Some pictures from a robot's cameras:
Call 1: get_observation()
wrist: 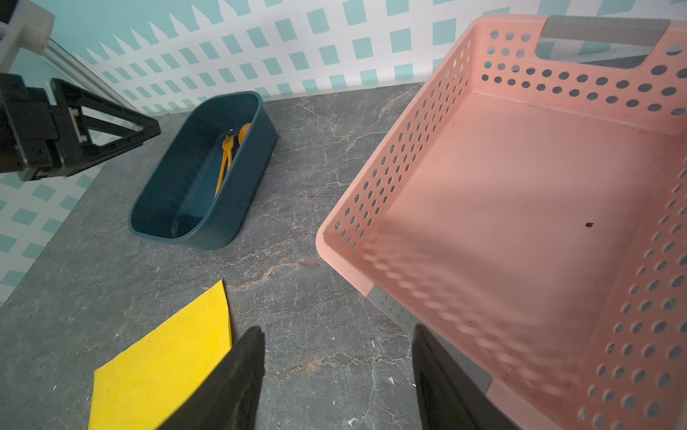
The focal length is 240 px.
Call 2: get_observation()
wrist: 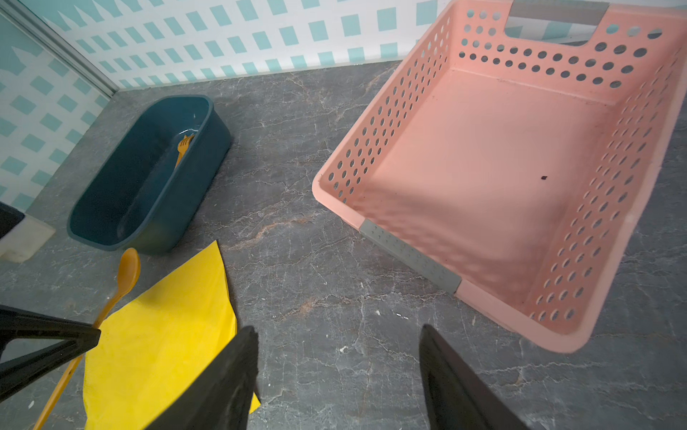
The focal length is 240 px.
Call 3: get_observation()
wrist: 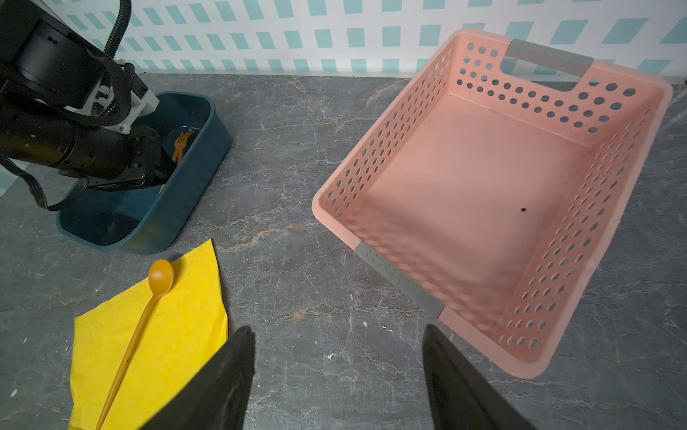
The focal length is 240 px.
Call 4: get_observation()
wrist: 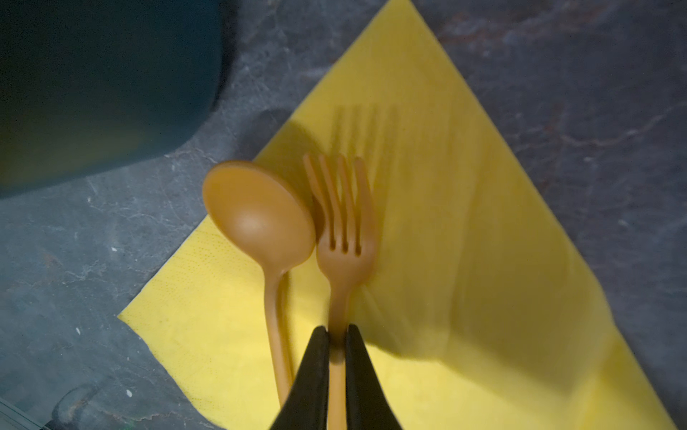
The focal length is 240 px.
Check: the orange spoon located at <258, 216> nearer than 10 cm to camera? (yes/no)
Yes

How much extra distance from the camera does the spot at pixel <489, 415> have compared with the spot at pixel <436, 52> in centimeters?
2.6 cm

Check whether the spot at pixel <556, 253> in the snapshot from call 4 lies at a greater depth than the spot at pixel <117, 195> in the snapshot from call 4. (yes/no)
No

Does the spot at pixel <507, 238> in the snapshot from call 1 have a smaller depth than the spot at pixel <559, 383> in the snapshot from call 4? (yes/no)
No

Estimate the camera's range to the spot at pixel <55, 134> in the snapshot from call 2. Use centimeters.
60.0 cm

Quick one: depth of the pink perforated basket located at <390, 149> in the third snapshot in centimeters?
31.4 cm

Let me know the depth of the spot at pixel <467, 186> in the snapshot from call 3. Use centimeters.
29.8 cm

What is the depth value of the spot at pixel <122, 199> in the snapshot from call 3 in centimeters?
39.5 cm

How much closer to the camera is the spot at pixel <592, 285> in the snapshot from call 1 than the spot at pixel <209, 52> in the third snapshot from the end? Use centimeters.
32.4 cm

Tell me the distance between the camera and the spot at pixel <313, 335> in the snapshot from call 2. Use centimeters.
24.8 cm

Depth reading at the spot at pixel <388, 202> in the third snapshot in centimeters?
30.8 cm

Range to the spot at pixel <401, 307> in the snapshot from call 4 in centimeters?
8.9 cm

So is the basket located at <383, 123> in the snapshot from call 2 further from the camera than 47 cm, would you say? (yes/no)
No

